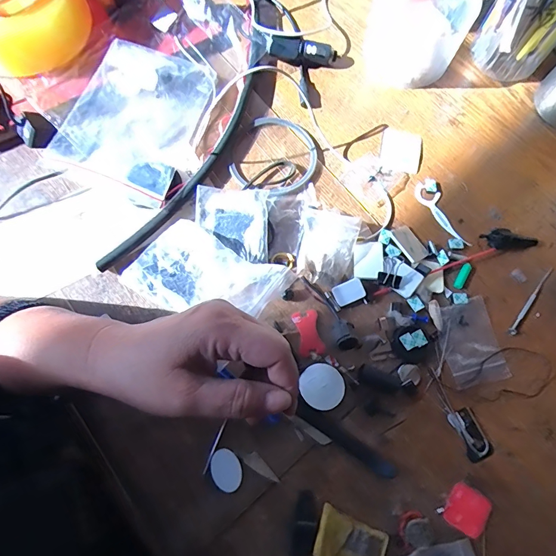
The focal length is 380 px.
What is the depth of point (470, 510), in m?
0.29
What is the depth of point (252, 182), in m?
0.36
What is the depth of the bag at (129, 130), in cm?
35.1
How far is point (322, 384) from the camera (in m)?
0.30
